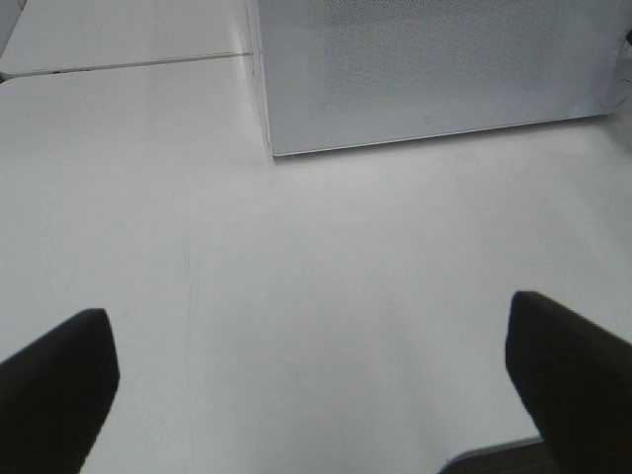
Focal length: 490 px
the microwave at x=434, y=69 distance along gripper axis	401 mm
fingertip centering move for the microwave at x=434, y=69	125 mm to the right, then 35 mm up
